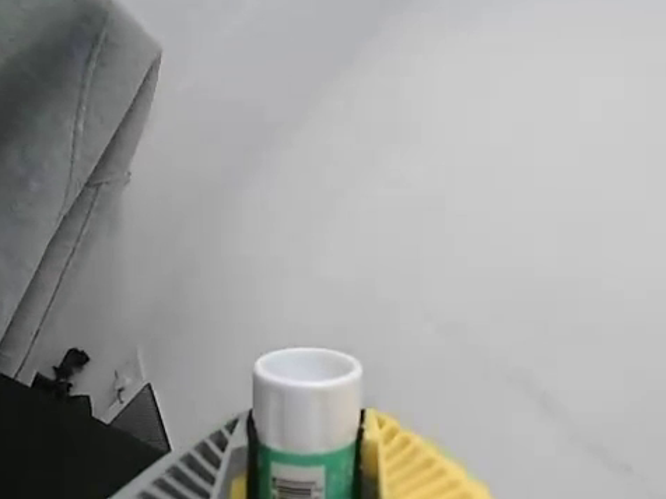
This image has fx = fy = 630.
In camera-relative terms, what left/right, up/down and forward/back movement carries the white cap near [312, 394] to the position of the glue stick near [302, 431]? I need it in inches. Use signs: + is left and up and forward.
[0.1, -0.3, 0.0]

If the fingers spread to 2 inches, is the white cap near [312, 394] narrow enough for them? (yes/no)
Yes

